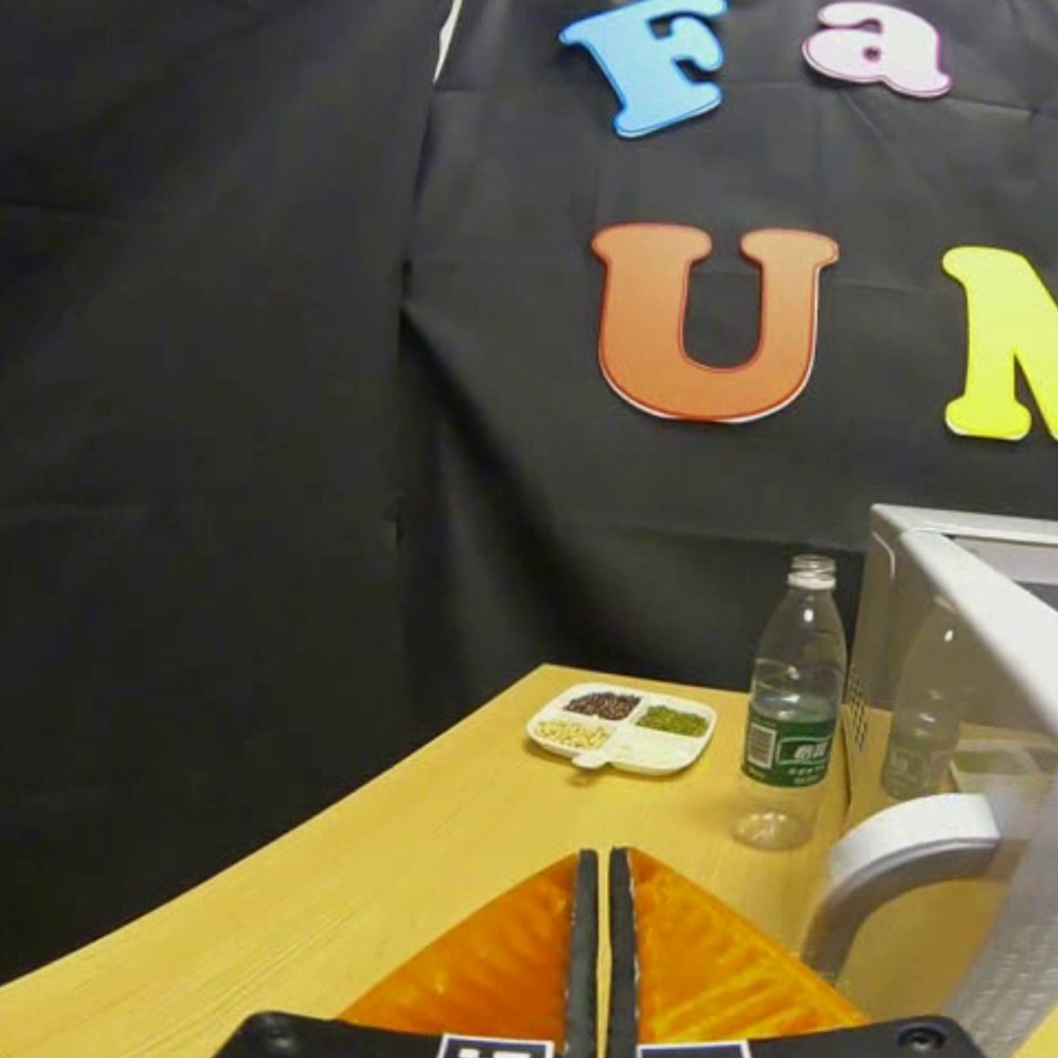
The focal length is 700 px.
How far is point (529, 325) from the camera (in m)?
0.830
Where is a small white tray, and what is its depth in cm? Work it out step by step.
Pixel: (646, 752)
Edge pixels: (531, 718), (709, 737)
Size in pixels = √((709 - 531)² + (737 - 718)²) = 179 px
True size ≈ 14.9 cm
Distance from the camera = focal length · true size / size in pixels = 700 · 14.9 / 179 = 58.3 cm
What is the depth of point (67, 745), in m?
0.514
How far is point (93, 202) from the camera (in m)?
0.457
